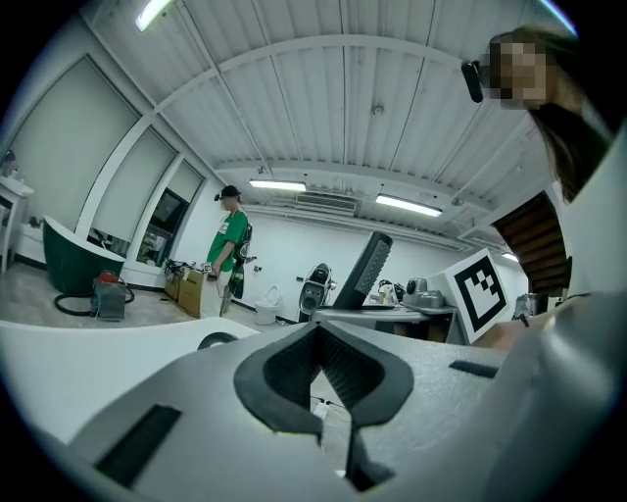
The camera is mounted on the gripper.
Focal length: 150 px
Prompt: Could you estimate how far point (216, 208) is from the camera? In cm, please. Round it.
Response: It's roughly 325 cm from the lens.

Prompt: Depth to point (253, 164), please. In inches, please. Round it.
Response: It's about 98 in away.

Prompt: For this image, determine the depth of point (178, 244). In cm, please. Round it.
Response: About 243 cm from the camera.

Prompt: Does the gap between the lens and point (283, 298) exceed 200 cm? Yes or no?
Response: yes

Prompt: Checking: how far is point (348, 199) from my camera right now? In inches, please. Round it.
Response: Around 116 in.

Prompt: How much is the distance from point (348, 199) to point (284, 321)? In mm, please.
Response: Close to 3038 mm.

